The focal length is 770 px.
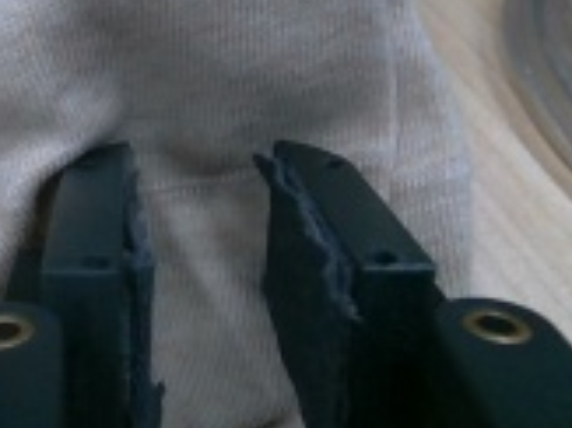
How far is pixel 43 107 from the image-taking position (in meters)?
0.09

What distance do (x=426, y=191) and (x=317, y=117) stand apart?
1.9 cm

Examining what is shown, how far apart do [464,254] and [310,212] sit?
0.03m

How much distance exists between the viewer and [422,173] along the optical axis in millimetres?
98

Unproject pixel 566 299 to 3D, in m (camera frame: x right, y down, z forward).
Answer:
(0.043, 0.013, 0.133)

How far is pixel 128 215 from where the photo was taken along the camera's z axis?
0.08 metres

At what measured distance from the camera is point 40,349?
0.194 ft

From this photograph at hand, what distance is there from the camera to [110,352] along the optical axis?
0.07 m

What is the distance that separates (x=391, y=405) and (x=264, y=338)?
23mm

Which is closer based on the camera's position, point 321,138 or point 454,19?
point 321,138

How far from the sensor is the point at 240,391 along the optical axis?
3.66 inches

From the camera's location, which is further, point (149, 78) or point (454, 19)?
point (454, 19)

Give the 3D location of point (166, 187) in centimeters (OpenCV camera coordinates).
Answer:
(-1.4, -0.3, 9.0)

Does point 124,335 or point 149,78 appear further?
point 149,78

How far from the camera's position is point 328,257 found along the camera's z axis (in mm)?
75

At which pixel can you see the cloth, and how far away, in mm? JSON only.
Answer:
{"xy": [96, 33], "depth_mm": 84}

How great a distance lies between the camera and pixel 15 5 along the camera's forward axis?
7.8cm

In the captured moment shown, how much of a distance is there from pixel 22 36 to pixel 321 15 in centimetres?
3.5
